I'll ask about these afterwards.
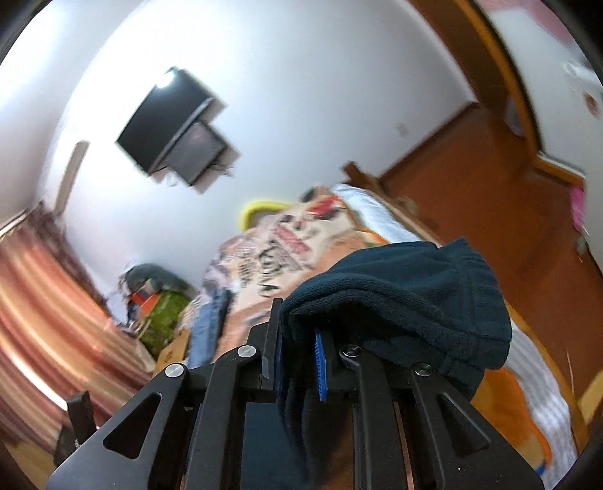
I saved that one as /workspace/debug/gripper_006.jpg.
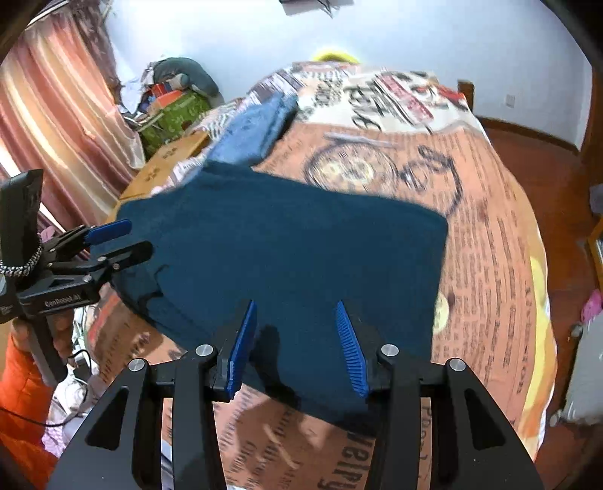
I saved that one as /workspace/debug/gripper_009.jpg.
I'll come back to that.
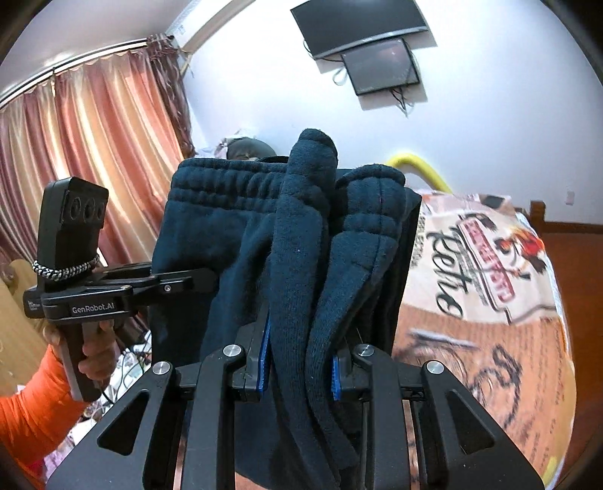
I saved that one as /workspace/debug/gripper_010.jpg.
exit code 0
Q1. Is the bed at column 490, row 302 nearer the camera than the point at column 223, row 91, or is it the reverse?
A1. bed at column 490, row 302

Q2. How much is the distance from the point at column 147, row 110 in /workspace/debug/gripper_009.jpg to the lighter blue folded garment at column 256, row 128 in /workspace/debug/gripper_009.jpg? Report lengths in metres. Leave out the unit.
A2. 1.53

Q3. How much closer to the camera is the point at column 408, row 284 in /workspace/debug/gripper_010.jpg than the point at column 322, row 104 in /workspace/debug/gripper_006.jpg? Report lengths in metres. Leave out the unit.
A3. 0.95

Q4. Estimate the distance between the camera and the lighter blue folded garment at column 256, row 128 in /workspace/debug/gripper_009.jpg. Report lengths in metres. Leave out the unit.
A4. 0.40

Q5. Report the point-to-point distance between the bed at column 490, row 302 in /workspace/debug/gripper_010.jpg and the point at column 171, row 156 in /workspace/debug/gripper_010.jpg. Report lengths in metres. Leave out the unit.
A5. 2.11

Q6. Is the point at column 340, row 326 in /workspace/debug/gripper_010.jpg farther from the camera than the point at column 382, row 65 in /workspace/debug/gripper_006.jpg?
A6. no

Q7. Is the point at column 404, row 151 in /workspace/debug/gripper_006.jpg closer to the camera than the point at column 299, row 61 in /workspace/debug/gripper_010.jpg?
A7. no

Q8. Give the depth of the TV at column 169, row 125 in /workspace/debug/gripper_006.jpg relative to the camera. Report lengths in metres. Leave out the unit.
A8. 1.24

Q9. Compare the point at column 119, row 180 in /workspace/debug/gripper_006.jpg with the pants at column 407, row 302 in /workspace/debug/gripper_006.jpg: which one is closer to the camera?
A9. pants at column 407, row 302 in /workspace/debug/gripper_006.jpg

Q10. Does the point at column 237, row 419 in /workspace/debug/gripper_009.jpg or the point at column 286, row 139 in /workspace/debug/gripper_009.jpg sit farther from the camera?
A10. point at column 286, row 139 in /workspace/debug/gripper_009.jpg

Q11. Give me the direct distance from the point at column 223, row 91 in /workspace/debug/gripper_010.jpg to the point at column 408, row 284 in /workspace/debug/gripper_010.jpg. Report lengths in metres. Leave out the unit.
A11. 2.00

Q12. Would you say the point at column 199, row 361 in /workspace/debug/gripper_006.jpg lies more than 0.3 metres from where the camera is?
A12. yes

